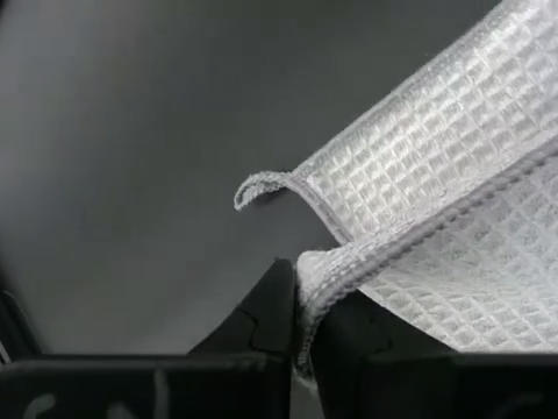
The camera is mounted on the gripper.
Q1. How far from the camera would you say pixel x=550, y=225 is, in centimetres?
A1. Somewhere near 13.3 cm.

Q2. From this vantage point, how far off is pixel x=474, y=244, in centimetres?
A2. The camera is 13.9 cm from pixel x=474, y=244.

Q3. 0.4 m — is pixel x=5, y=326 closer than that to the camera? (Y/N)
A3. Y

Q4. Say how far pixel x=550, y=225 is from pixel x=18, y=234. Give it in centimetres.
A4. 34.2 cm

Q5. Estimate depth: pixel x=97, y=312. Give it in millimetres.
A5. It's about 260 mm away.

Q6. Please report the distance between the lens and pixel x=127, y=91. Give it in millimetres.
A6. Pixel x=127, y=91 sits about 228 mm away.

